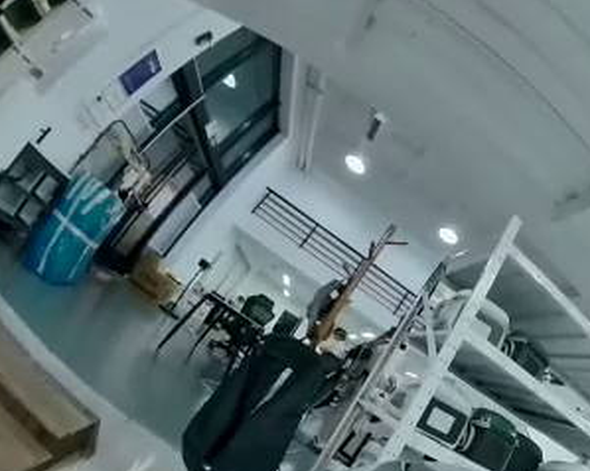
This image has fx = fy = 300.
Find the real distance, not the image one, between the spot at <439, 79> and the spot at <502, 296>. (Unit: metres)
approx. 1.455 m
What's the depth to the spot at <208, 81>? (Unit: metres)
approx. 4.497 m
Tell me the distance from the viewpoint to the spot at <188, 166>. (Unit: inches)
approx. 211.3 in
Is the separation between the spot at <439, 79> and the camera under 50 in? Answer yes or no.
no
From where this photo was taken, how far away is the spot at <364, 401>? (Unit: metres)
approx. 1.278 m
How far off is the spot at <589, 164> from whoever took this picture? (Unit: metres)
approx. 1.298 m
